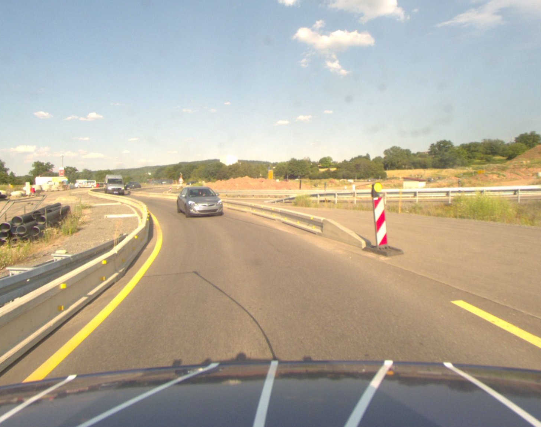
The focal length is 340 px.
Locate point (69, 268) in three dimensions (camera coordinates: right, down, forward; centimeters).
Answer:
(-355, 95, 608)

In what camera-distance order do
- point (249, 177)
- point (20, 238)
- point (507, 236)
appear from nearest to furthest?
point (507, 236) → point (20, 238) → point (249, 177)

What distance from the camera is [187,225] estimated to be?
1450 cm

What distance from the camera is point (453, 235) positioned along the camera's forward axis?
30.3ft

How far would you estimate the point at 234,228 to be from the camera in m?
13.0

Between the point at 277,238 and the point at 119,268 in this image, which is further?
the point at 277,238

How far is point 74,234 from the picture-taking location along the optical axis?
41.6ft

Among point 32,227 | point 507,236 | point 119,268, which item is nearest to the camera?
point 119,268

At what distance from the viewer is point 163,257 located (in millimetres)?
8447

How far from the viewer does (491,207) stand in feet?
45.0

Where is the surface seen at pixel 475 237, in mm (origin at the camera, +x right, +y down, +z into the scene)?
(5350, 612, 8789)

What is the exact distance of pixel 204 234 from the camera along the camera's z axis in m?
11.8

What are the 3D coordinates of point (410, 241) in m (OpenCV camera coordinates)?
(3.58, 0.71, 8.61)

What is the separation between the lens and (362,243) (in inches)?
350

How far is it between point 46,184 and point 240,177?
39.9 m

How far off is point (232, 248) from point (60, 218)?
32.8 ft

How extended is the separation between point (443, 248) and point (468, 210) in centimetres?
777

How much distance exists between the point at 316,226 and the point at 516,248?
15.7 feet

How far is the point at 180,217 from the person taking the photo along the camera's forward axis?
17407 millimetres

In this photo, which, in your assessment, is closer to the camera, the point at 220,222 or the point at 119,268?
the point at 119,268

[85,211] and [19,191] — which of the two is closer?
[85,211]

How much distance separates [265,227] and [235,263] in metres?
5.46

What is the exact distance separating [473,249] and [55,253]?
10826 mm
